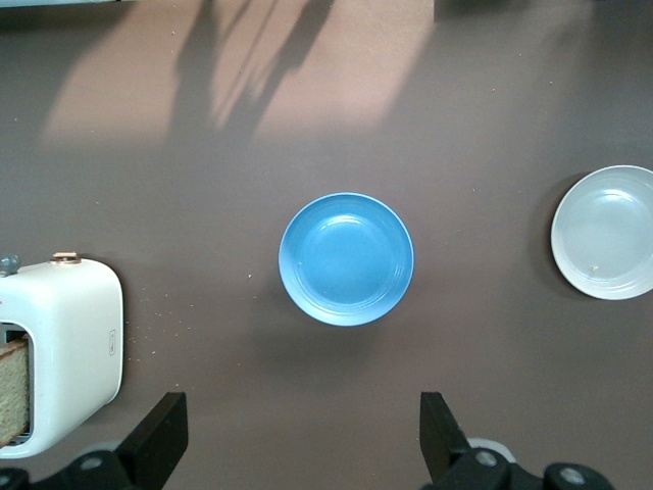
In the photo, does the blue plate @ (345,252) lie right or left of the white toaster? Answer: right
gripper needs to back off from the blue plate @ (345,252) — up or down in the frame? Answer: down
